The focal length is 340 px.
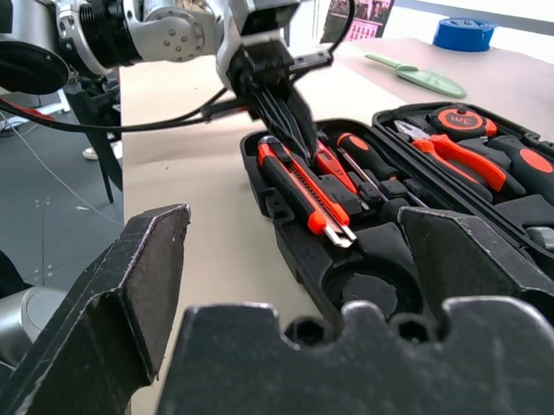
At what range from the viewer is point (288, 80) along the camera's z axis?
0.29m

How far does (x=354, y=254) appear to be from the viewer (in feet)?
0.76

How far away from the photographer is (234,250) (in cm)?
26.3

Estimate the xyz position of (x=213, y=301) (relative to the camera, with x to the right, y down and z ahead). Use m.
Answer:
(-0.040, 0.064, 0.225)

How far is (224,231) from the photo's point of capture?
0.28m

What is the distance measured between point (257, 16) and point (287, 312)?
204 millimetres

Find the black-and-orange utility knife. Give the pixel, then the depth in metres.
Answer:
(305,191), 0.264 metres

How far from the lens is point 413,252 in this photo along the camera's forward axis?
0.319ft

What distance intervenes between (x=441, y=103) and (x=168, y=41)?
314 millimetres

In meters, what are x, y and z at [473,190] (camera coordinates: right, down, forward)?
(0.159, -0.011, 0.276)

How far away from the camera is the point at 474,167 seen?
31.2 cm

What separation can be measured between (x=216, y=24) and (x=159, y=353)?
1.008ft

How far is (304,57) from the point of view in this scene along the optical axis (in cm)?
28.8

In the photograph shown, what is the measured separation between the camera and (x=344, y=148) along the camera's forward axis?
1.120 feet

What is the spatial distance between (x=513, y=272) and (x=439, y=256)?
0.070ft

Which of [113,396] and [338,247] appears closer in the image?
[113,396]

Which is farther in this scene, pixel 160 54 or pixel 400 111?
pixel 400 111

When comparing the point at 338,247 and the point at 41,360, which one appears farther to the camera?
the point at 338,247
